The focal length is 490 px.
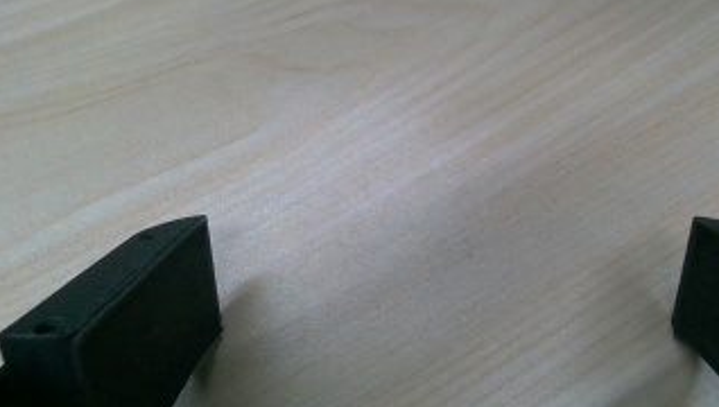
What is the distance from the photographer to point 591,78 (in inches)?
5.87

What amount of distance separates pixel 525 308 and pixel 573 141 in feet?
0.18

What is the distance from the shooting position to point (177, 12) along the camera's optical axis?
174 millimetres

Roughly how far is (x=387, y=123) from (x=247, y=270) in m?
0.06

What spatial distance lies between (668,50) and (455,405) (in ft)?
0.43

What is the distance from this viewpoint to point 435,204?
132mm

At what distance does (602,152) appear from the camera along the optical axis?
0.14 m

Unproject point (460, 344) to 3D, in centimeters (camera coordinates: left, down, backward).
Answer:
(-2.4, 3.3, -11.4)

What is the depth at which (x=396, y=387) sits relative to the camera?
111mm

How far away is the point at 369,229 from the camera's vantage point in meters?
0.13

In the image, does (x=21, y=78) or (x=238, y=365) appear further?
(x=21, y=78)

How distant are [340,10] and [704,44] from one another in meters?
0.12

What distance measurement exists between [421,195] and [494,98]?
4.1cm

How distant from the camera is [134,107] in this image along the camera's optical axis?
155 mm

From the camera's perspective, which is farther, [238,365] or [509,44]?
[509,44]

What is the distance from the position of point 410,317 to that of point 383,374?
15mm

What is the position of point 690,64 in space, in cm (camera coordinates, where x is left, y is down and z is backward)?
(-10.7, -4.5, -14.9)

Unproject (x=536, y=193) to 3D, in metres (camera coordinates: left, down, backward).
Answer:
(-0.049, -0.003, -0.131)

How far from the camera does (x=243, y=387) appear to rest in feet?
0.37

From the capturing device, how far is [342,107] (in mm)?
150
